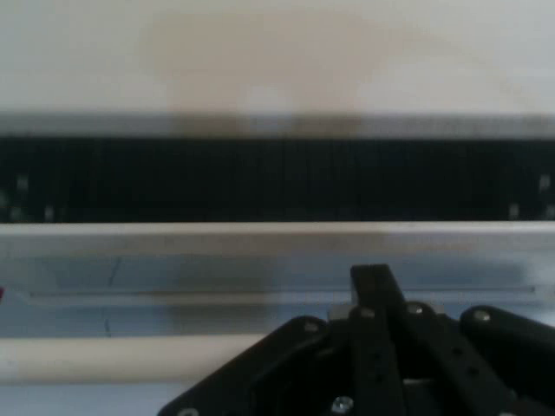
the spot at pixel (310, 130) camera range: 21.4 cm.
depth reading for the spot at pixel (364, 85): 21.6 cm.
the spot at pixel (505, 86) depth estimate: 21.7 cm.
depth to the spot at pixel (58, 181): 43.5 cm.
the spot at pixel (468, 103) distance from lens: 21.4 cm.
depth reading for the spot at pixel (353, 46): 22.3 cm.
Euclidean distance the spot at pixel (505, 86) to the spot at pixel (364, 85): 5.7 cm.
